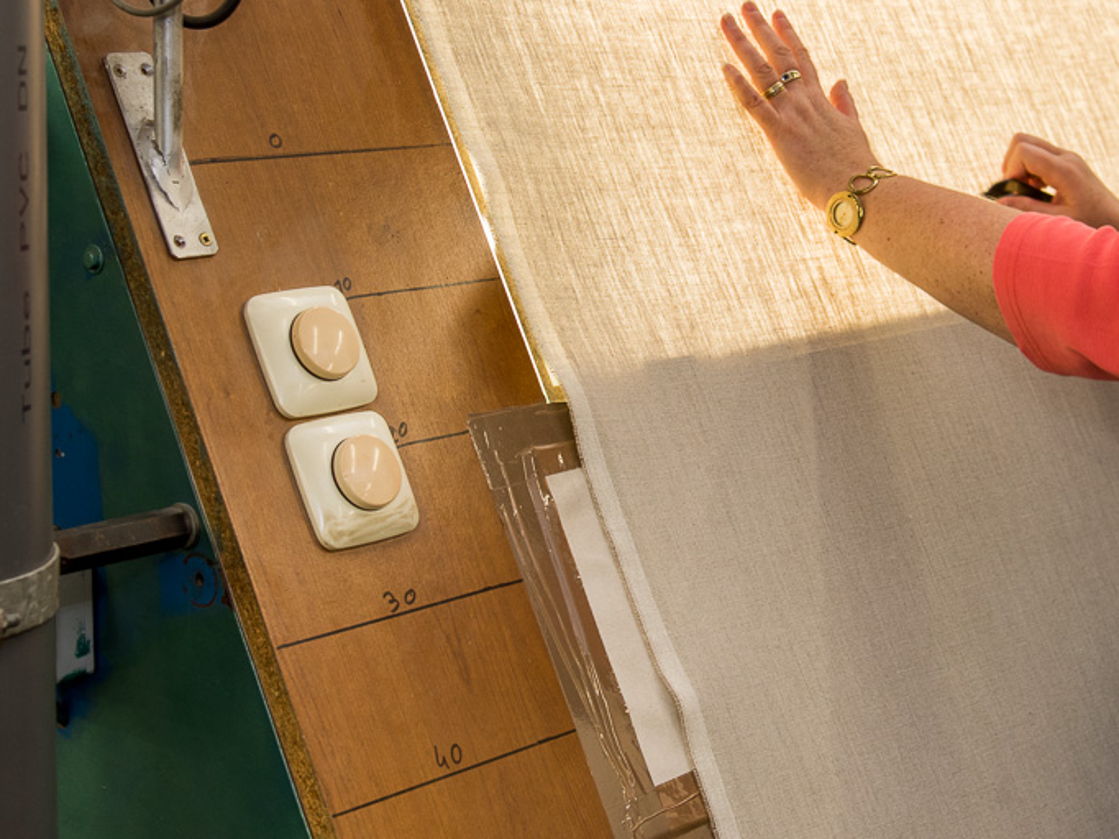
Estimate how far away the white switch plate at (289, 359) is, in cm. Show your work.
Opposite edges: (287, 289), (332, 413)
Real span ≈ 8.6 cm
Span in the image = √((332 − 287)² + (413 − 289)²) = 132 px
Focal length ≈ 1510 px
Depth = focal length × real span / span in the image = 1510 × 8.6 / 132 = 98.4 cm
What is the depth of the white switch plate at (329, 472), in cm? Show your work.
Opposite edges: (328, 416), (370, 543)
Real span ≈ 8.7 cm
Span in the image = √((370 − 328)² + (543 − 416)²) = 134 px
Depth = focal length × real span / span in the image = 1510 × 8.7 / 134 = 98.0 cm
